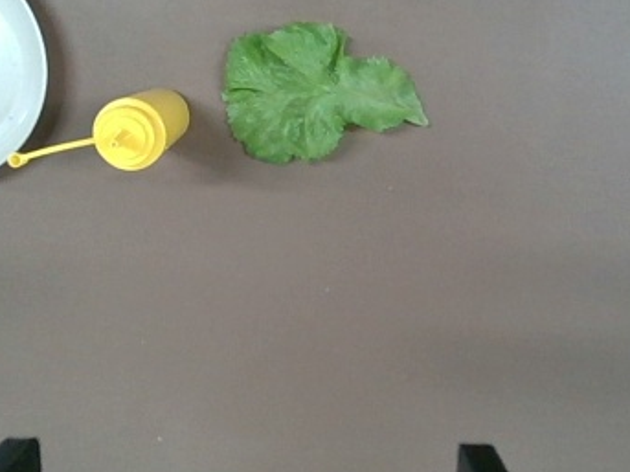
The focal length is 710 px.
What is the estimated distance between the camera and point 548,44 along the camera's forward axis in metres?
0.584

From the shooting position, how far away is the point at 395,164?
23.97 inches

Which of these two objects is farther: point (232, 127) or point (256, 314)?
point (256, 314)

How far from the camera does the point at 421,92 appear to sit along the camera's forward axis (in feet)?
1.948

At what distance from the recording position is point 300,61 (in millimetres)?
569

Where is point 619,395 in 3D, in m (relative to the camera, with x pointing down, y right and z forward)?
(0.146, 0.279, 0.661)

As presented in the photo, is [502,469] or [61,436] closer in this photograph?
[502,469]

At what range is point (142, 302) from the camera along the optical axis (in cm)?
64.0

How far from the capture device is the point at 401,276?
0.633m

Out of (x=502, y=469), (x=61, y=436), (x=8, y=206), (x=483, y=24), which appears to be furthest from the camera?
(x=61, y=436)

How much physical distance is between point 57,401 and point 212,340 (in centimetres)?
15.8

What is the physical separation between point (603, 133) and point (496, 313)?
0.593 ft

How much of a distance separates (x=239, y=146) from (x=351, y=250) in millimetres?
134

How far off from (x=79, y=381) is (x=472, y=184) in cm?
39.8

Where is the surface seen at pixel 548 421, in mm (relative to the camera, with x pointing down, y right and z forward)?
(171, 215, 668)

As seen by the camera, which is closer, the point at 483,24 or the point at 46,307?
the point at 483,24

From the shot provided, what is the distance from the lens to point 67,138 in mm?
603

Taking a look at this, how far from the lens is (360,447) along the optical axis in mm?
674

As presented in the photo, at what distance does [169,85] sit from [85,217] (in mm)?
139

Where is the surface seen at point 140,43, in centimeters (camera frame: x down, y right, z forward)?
(-16.1, -14.6, 58.3)

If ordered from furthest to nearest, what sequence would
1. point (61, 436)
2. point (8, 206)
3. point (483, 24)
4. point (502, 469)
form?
point (61, 436) → point (8, 206) → point (483, 24) → point (502, 469)

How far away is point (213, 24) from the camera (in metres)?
0.580

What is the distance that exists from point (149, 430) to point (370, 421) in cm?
20.6
